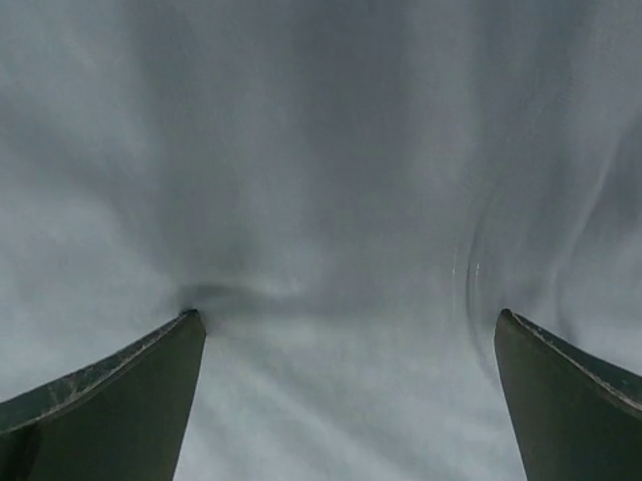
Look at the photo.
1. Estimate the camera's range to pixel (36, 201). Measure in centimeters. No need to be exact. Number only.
13
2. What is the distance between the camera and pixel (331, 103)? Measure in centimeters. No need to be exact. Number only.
12
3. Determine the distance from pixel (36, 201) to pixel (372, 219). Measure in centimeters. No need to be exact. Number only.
8
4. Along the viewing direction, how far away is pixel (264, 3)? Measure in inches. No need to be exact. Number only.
4
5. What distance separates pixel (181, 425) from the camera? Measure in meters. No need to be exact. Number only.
0.13
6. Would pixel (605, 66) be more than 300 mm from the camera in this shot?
No.
